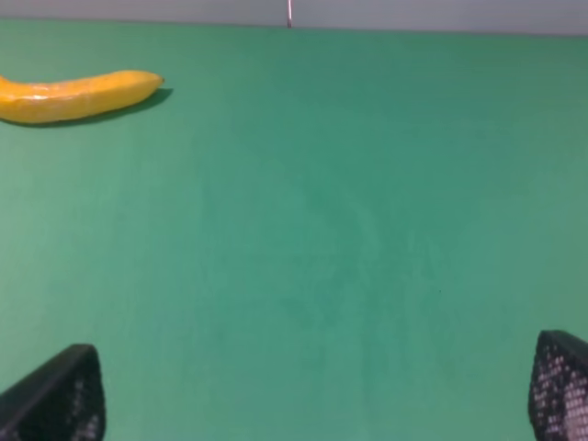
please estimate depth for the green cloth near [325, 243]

It's roughly 44.6 centimeters from the lens.

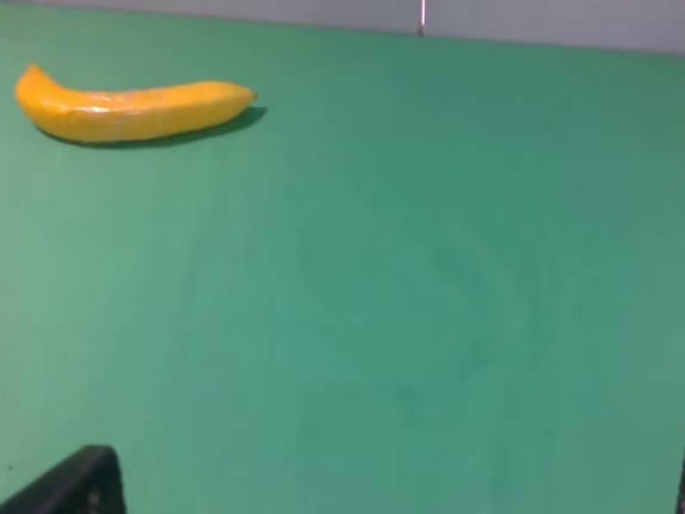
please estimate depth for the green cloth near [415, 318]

It's roughly 44.5 centimeters from the lens.

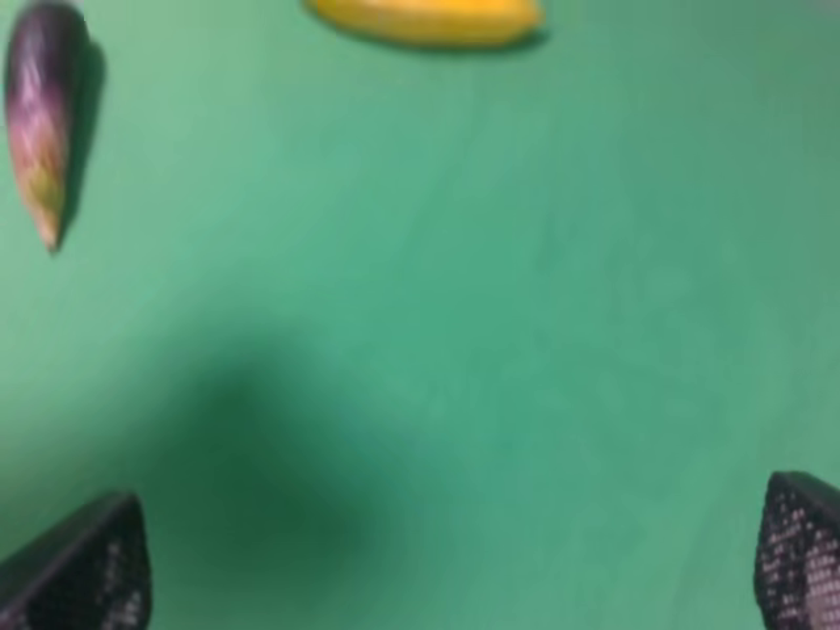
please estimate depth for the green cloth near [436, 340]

It's roughly 42.7 centimeters from the lens.

